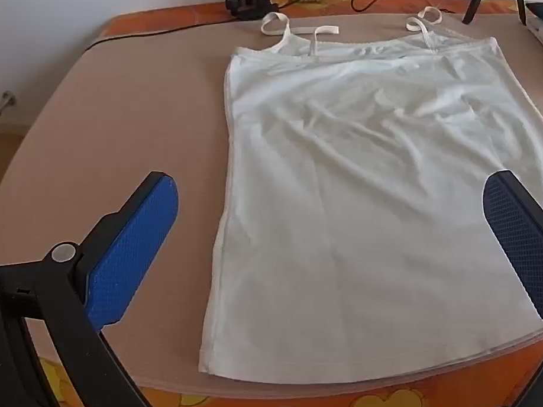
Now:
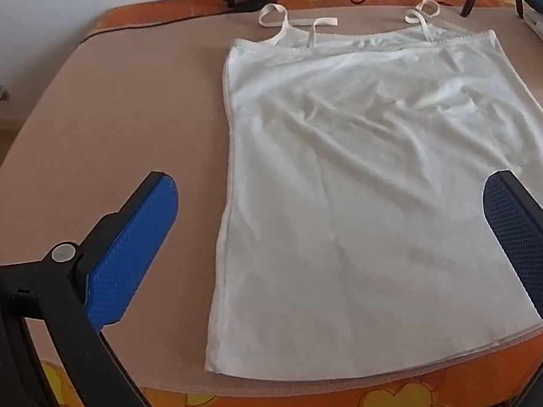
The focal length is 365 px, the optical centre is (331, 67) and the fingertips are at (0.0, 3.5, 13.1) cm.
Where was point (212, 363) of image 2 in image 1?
[205, 365]
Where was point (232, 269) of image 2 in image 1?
[229, 273]
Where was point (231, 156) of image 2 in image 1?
[230, 163]
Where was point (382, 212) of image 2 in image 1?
[379, 219]
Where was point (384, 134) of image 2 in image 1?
[382, 142]
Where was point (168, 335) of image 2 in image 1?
[165, 336]
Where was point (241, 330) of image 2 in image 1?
[235, 332]
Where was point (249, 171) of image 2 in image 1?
[248, 178]
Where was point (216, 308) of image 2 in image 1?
[211, 311]
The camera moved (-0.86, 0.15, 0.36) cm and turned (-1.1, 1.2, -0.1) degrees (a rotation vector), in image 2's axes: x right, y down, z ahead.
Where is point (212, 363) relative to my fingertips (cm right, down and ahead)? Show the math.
Match in image 1: (205, 365)
Lens distortion: too large to triangulate
Depth by eye ≈ 15.9 cm
Right of the camera ≈ -7.3 cm
Down from the camera ≈ 18.2 cm
From the fingertips = (right, down, depth) − fingertips = (-7.3, 18.2, 15.9) − (0.0, 3.5, 13.1) = (-7.3, 14.7, 2.8) cm
If I closed now, would that point be between the fingertips? no
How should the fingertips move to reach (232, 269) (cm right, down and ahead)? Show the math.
Match in image 1: (229, 273)
Lens distortion: too large to triangulate
Depth by eye ≈ 22.3 cm
Right of the camera ≈ -7.0 cm
Down from the camera ≈ 14.3 cm
From the fingertips = (right, down, depth) − fingertips = (-7.0, 14.3, 22.3) − (0.0, 3.5, 13.1) = (-7.0, 10.8, 9.2) cm
If I closed now, would that point be between the fingertips? no
